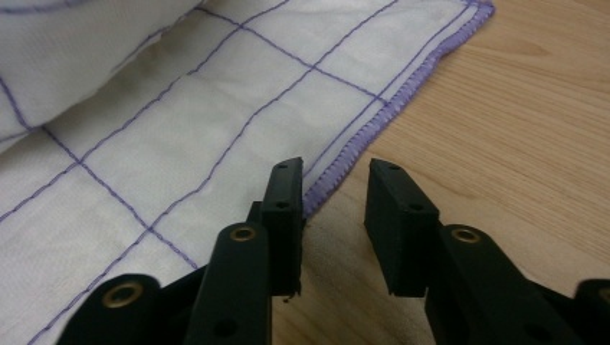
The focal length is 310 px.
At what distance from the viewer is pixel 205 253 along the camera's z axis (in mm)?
106

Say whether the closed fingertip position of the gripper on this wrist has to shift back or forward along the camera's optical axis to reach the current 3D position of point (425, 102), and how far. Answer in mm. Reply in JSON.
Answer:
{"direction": "forward", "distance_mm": 25}

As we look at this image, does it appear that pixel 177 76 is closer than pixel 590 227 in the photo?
No

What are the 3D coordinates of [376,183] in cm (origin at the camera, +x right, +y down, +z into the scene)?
(2.0, 0.3, 8.8)

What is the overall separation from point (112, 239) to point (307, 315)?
2.85 inches

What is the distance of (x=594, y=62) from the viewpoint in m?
0.147

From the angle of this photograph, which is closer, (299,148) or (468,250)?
(468,250)

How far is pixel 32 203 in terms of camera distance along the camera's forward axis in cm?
11.8

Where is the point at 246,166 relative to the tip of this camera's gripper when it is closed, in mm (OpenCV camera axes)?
(-31, -9, 10)

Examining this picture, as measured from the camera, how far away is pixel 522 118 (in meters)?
0.132

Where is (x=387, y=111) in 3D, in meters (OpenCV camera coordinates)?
(0.036, -0.026, 0.134)

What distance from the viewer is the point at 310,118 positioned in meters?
0.133

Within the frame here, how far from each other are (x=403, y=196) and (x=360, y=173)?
45 millimetres

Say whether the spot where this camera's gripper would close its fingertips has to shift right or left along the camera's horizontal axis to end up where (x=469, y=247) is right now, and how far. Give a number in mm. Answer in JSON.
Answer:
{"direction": "right", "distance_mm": 26}

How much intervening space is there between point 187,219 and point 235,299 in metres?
0.067

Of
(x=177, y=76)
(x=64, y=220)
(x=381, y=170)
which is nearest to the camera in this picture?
(x=381, y=170)

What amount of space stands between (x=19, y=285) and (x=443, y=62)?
19.0 cm

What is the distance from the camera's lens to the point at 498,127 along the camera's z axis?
5.11 inches

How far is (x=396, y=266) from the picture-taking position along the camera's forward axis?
0.244 feet

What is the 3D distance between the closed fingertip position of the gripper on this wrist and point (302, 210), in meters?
0.012

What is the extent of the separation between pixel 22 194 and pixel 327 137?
121 millimetres

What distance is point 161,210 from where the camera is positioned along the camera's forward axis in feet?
0.375

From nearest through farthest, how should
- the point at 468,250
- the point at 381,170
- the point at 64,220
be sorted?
the point at 468,250 < the point at 381,170 < the point at 64,220

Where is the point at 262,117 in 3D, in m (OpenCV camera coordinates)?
(-0.018, -0.024, 0.134)

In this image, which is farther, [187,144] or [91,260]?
[187,144]

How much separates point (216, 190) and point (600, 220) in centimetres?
13.7

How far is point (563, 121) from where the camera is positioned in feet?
0.427
